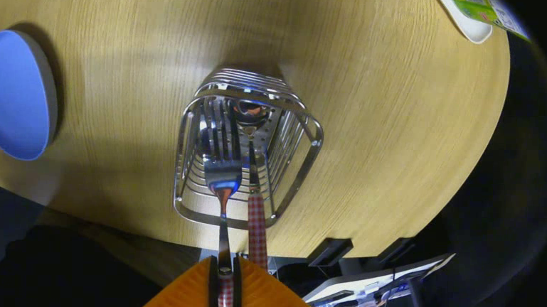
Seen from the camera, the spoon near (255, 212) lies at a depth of 16.0 cm.
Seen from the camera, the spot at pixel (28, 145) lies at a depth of 18.9 cm.
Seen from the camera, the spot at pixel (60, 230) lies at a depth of 24.0 cm.
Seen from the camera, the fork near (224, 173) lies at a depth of 15.6 cm.
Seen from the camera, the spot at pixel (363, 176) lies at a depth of 26.6 cm.
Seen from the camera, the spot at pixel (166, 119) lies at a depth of 21.0 cm.
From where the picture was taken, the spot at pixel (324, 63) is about 19.0 cm away.
